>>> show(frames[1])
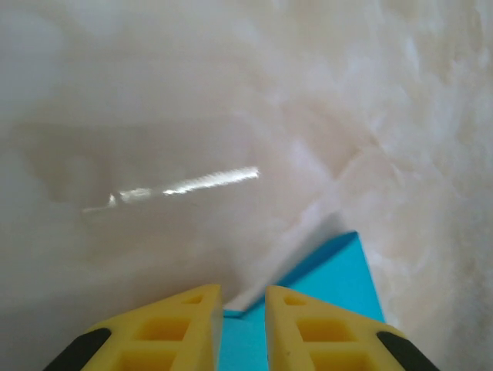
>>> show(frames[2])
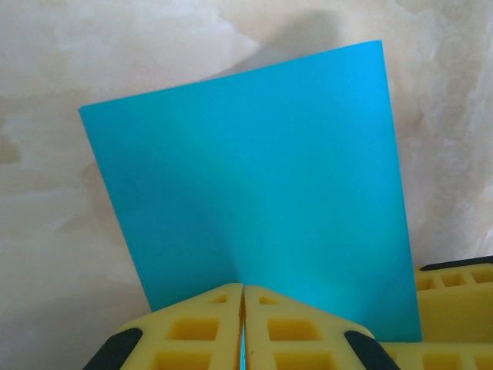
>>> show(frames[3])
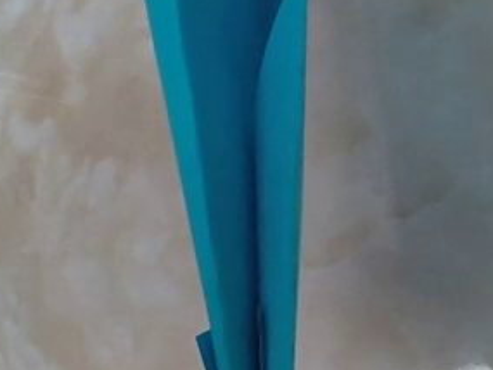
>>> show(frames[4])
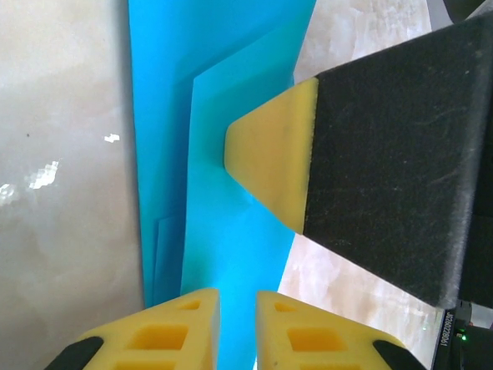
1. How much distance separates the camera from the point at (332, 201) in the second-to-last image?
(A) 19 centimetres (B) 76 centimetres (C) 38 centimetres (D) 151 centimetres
A
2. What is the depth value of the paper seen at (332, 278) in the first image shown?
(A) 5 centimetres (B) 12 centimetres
B
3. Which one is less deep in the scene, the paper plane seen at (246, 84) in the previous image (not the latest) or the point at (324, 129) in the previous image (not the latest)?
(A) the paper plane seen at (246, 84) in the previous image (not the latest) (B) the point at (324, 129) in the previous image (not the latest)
A
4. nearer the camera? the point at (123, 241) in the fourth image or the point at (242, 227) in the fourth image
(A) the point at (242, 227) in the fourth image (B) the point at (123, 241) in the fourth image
B
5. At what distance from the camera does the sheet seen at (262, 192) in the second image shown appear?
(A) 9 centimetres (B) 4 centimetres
A
